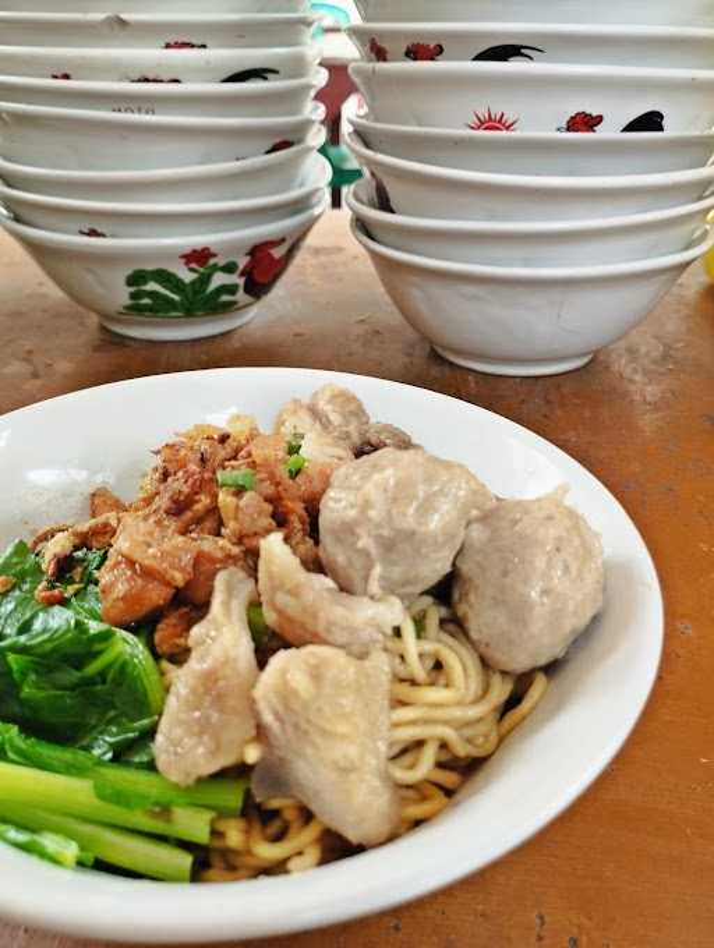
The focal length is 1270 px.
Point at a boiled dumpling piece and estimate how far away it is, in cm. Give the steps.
Pixel: (211, 689)
Edges: (186, 784), (239, 572)
Size in the image = sqrt((239 - 186)^2 + (784 - 572)^2) = 219 px
Actual size: about 5.1 cm
Distance from the camera = focal length * actual size / size in the image = 1270 * 5.1 / 219 = 29.6 cm
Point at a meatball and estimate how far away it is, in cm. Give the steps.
Pixel: (527, 582)
Edges: (502, 669), (554, 495)
Size in the image = sqrt((554 - 502)^2 + (669 - 495)^2) = 182 px
Actual size: about 4.6 cm
Distance from the camera = focal length * actual size / size in the image = 1270 * 4.6 / 182 = 32.1 cm
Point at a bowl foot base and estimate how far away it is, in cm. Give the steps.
Pixel: (516, 364)
Edges: (434, 349), (586, 364)
Size in the image = sqrt((586 - 434)^2 + (364 - 349)^2) = 153 px
Actual size: about 5.8 cm
Distance from the camera = focal length * actual size / size in the image = 1270 * 5.8 / 153 = 48.1 cm
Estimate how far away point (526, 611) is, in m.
0.32
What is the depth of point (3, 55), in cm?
44.0
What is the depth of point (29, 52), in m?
0.43
